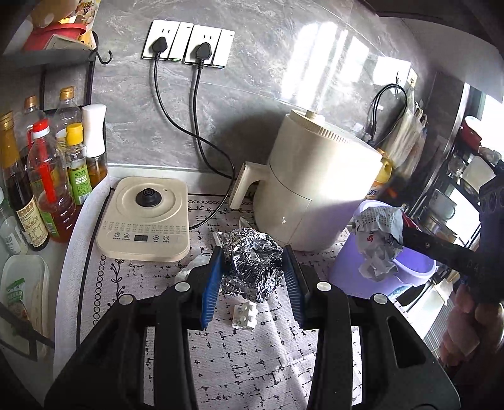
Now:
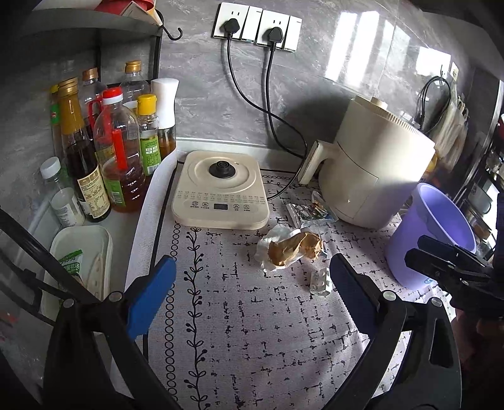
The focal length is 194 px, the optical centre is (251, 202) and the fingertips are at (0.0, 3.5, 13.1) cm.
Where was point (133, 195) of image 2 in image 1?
[66, 225]
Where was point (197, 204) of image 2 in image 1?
[119, 236]
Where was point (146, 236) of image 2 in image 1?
[75, 267]
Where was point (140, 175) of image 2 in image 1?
[70, 205]
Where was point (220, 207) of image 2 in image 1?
[140, 239]
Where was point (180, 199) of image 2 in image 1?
[105, 230]
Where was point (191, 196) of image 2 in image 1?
[115, 226]
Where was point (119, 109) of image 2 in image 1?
[46, 142]
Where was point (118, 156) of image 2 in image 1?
[47, 189]
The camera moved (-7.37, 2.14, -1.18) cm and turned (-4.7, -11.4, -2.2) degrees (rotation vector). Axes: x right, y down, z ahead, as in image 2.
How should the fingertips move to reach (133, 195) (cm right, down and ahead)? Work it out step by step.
Same point in image 1: (66, 225)
Lens distortion: too large to triangulate
Depth by eye ≈ 29.5 cm
Right of the camera ≈ -20.6 cm
Down from the camera ≈ -1.1 cm
From the fingertips = (right, down, depth) − fingertips = (-20.6, -1.1, 29.5) − (0.0, 3.5, 13.1) = (-20.6, -4.6, 16.4) cm
Between the fingers? no
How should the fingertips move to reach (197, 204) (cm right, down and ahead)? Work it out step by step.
Same point in image 1: (119, 236)
Lens distortion: too large to triangulate
Depth by eye ≈ 32.1 cm
Right of the camera ≈ -9.1 cm
Down from the camera ≈ 0.5 cm
From the fingertips = (right, down, depth) − fingertips = (-9.1, 0.5, 32.1) − (0.0, 3.5, 13.1) = (-9.1, -3.0, 19.0) cm
Between the fingers? no
